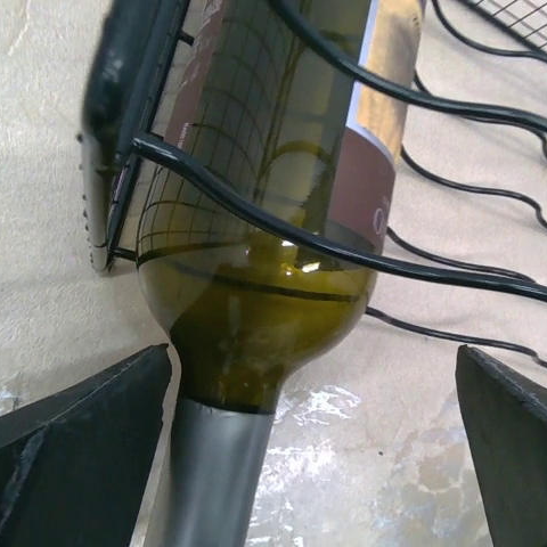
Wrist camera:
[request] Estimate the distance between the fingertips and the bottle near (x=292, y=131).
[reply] Something like 0.066 meters.
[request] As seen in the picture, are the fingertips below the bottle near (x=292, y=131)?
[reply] Yes.
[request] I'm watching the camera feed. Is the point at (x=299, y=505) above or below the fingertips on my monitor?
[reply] The point at (x=299, y=505) appears below the fingertips in the photo.
